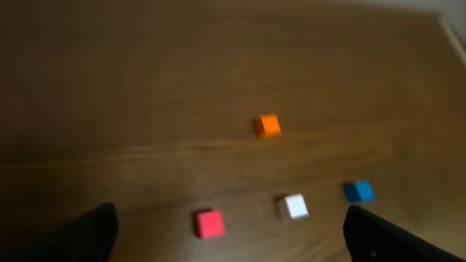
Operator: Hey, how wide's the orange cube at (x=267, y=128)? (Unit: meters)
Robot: I'd say 0.035 meters.
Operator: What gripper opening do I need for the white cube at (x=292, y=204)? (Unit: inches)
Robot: roughly 1.3 inches
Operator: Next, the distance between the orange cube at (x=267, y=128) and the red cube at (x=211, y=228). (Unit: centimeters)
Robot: Roughly 16.4 centimeters in a straight line.
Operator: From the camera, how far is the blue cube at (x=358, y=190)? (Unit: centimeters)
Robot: It's about 35.6 centimeters away.
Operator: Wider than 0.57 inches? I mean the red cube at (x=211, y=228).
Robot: yep
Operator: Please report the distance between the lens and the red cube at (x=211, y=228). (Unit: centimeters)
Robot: Depth: 28.1 centimeters.
